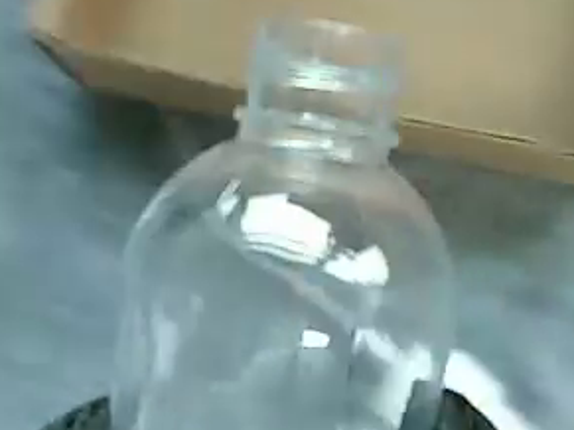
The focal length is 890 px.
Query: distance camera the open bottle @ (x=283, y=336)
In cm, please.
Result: It's 11.8cm away.
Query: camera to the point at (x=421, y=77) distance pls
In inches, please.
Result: Its depth is about 9.6in.
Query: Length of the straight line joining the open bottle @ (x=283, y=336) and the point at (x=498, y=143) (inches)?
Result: About 4.1in.
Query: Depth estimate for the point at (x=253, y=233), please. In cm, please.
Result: Its depth is about 11.4cm.
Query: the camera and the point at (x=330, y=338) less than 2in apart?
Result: No
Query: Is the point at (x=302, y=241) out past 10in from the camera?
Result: No
